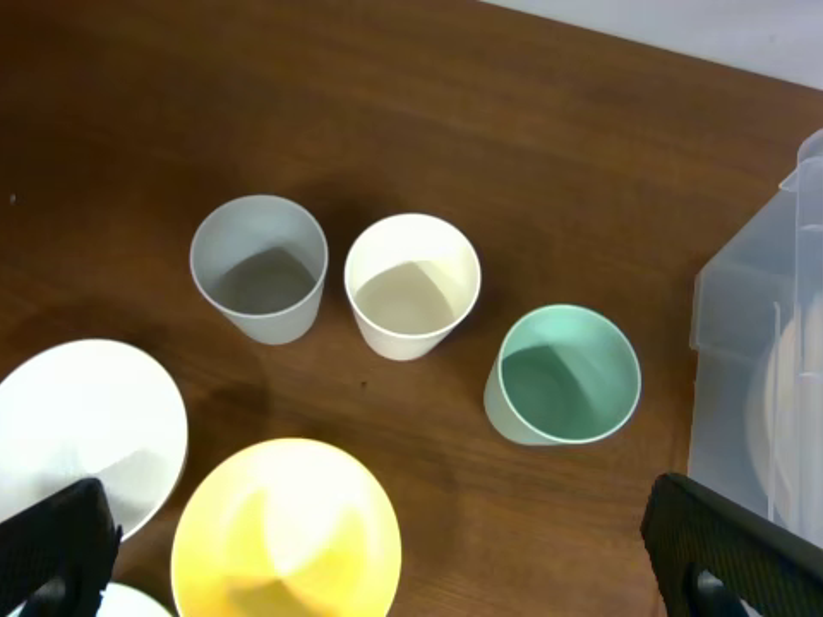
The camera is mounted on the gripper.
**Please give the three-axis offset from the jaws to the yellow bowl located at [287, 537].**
Left 2.3 inches, down 7.8 inches and forward 6.7 inches

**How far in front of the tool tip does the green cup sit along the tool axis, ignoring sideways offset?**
Roughly 9.5 inches

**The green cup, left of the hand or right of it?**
Right

